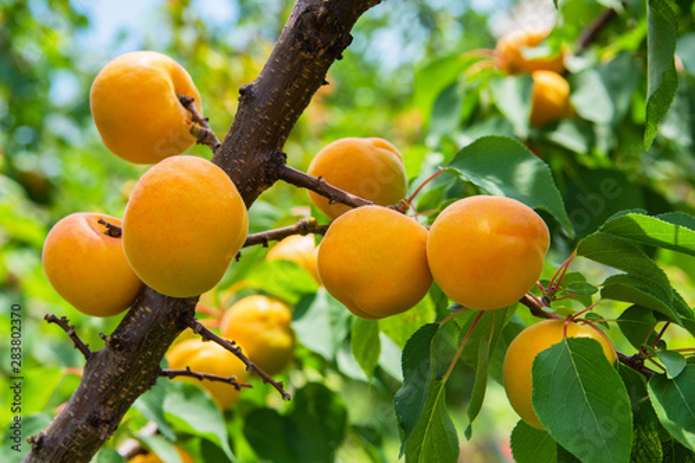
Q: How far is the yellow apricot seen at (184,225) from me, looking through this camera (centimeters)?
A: Roughly 32.3 centimeters
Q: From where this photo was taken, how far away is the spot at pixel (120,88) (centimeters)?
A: Roughly 38.3 centimeters
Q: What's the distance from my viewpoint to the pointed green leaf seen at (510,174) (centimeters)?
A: Roughly 39.5 centimeters
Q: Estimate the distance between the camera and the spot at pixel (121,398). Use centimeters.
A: Roughly 37.1 centimeters
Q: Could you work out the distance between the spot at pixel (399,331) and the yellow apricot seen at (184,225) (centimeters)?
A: Roughly 16.3 centimeters
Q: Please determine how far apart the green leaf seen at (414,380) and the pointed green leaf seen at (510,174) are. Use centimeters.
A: Roughly 10.1 centimeters
